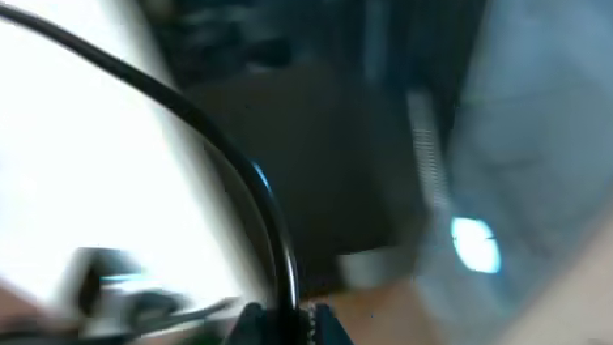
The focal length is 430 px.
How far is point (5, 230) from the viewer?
0.592m

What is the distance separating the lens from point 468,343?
2.208 metres

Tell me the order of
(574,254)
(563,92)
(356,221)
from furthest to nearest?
(574,254), (563,92), (356,221)

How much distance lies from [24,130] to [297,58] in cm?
34.2

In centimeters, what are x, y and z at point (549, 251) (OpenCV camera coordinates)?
(76.0, 24.8, 134.8)

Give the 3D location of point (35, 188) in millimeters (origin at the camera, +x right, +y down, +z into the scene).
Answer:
(-359, 22, 546)

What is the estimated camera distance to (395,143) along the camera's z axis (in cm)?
76.0

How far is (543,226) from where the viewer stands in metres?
1.332

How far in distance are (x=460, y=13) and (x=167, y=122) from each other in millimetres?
412

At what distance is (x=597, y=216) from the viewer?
43.78 inches

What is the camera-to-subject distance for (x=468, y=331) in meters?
2.139

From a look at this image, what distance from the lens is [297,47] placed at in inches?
22.04

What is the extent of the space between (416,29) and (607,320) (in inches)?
88.19

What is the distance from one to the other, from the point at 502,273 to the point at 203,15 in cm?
156.0

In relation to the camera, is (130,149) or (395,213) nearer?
(130,149)

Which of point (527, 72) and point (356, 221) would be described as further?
point (527, 72)

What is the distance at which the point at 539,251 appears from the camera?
4.573ft
